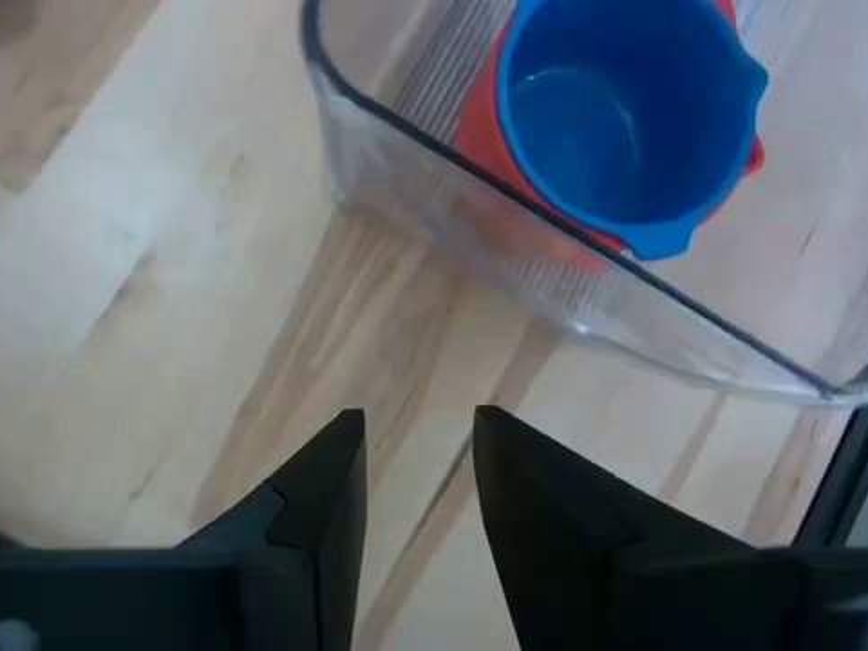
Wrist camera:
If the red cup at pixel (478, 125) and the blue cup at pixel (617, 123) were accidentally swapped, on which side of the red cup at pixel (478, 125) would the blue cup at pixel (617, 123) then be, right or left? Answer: left
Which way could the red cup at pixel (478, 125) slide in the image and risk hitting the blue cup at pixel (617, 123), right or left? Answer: right
